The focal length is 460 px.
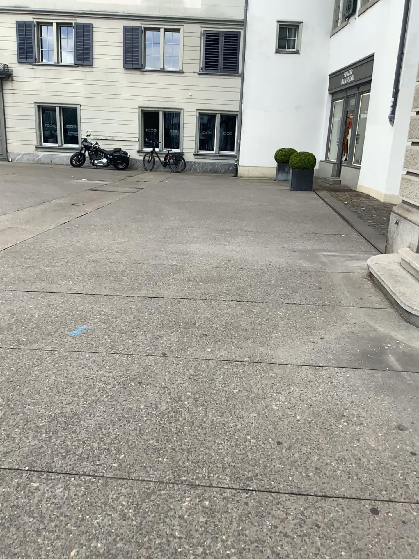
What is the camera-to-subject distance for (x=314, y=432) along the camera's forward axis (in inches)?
89.3

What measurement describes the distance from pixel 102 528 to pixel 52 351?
1.55 m

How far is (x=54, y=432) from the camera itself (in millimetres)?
2215

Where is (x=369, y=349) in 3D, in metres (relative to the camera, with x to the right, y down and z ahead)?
(1.10, 0.52, 3.19)

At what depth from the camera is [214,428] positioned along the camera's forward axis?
90.0 inches

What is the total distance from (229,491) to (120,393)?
3.02 ft

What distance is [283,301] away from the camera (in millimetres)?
4039

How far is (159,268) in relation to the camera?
4.95 meters

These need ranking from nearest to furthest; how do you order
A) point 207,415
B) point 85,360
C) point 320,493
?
1. point 320,493
2. point 207,415
3. point 85,360

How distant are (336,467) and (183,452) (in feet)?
2.23

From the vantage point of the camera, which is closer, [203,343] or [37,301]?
[203,343]

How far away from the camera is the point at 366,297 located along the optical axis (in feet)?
13.7

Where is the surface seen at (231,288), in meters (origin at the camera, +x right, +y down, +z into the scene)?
(0.21, 0.14, 4.37)

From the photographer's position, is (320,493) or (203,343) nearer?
(320,493)

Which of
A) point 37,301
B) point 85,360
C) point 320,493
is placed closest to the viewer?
point 320,493

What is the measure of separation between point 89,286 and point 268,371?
84.7 inches

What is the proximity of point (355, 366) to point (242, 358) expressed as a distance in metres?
0.72

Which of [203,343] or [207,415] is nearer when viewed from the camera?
[207,415]

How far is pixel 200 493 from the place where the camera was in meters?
1.87

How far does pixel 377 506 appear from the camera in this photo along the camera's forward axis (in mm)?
1823

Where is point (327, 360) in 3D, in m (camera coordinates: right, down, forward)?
(0.77, 0.57, 3.02)

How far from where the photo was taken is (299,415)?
94.8 inches

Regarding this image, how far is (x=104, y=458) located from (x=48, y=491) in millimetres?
276
